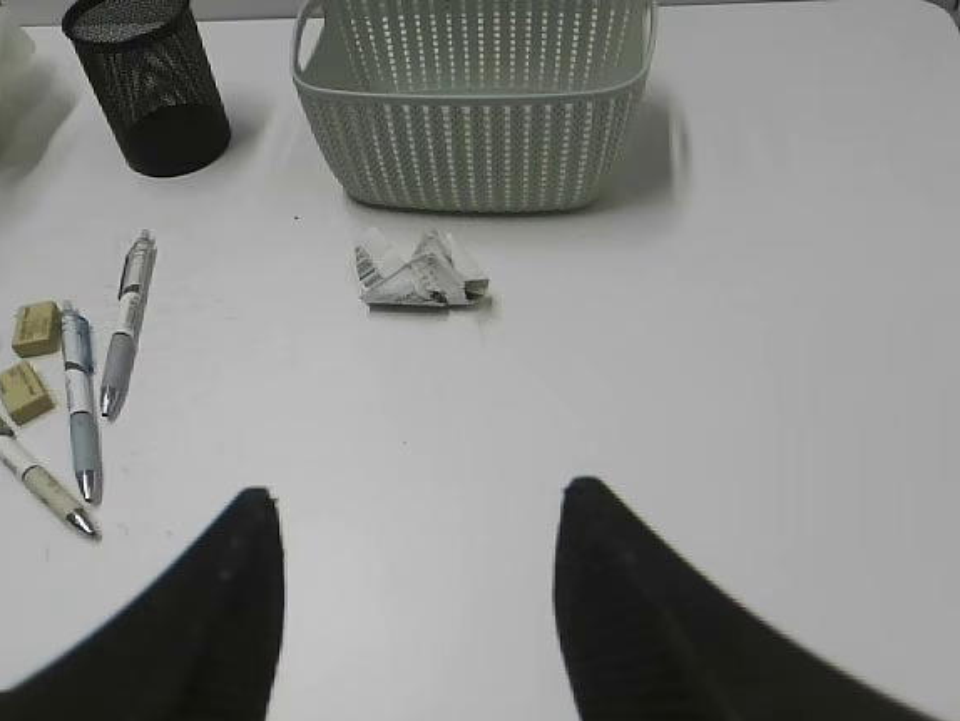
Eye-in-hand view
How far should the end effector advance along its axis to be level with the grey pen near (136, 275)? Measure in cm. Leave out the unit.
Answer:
38.5
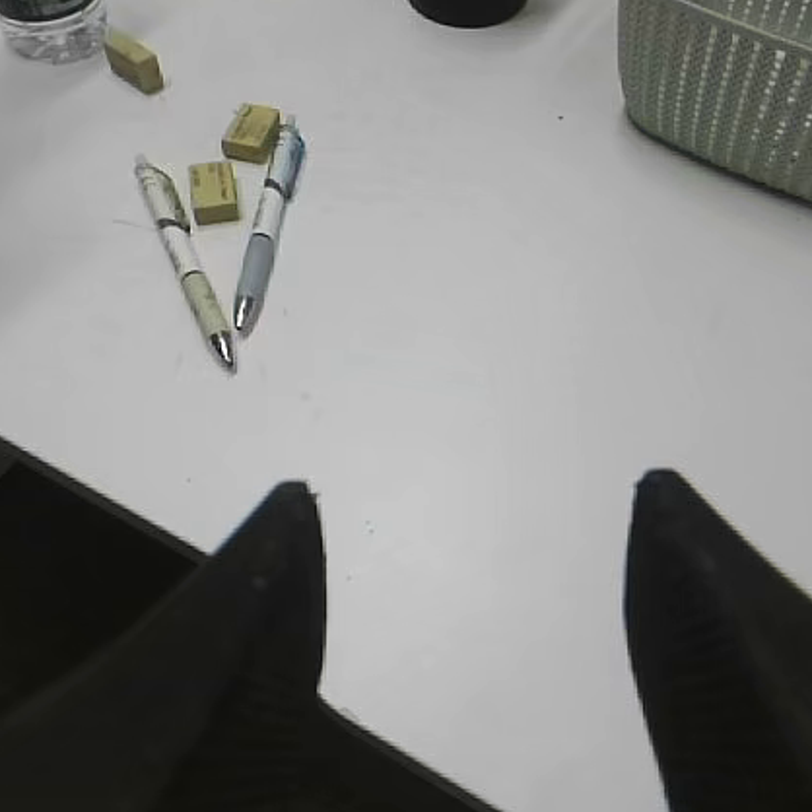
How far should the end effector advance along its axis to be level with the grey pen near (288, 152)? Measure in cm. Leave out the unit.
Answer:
38.8
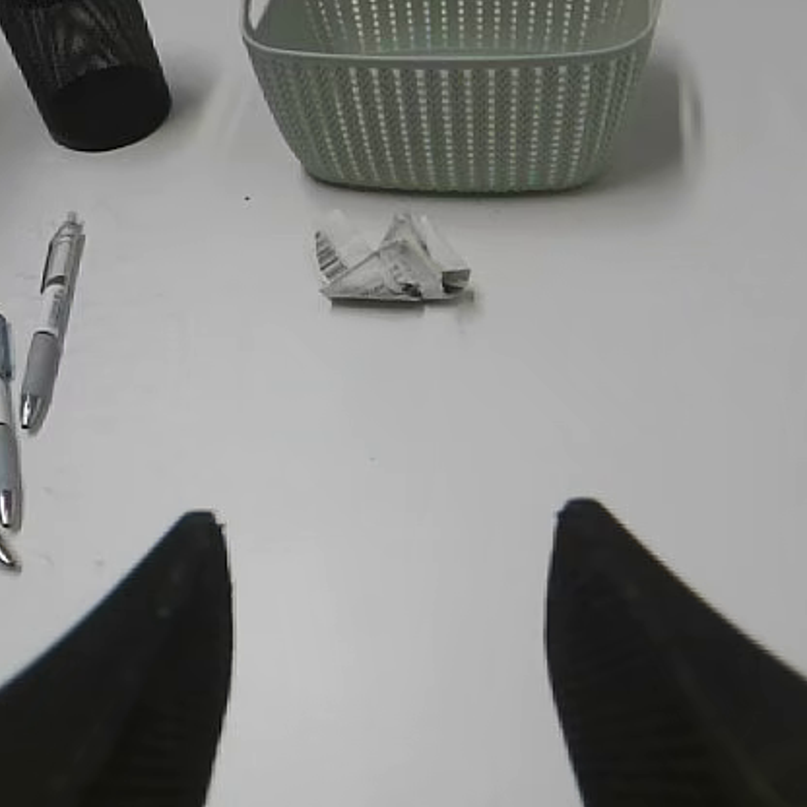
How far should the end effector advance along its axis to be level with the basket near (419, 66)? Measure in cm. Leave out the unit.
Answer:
36.0
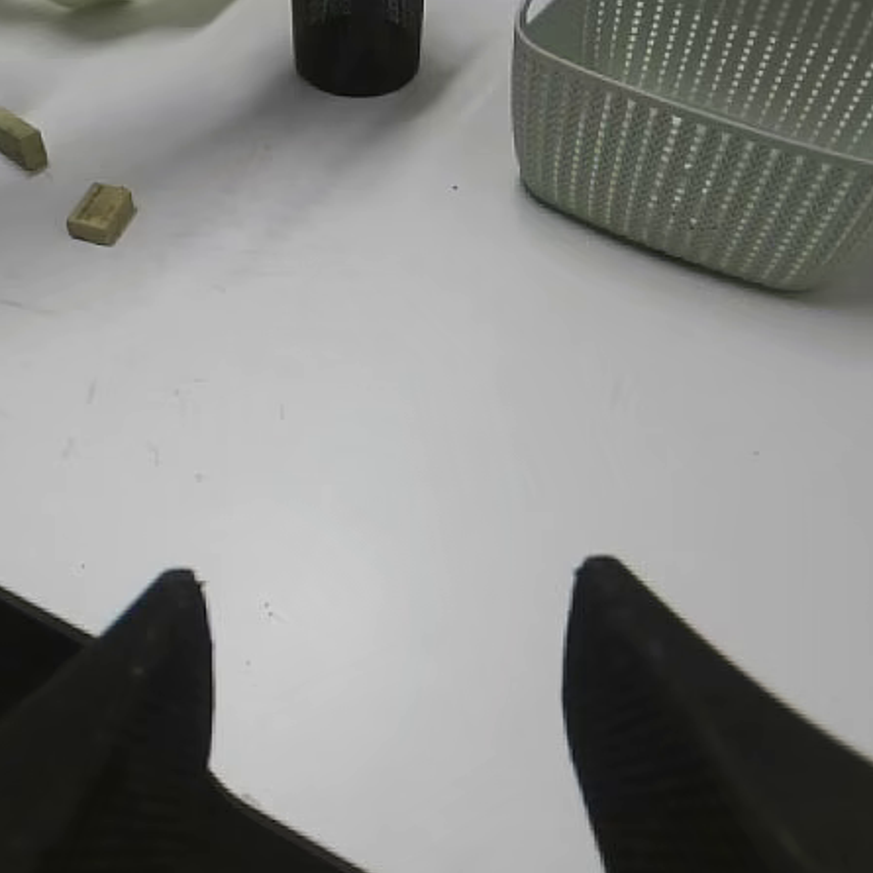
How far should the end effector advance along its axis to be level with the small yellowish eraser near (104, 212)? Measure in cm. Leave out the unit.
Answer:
38.9
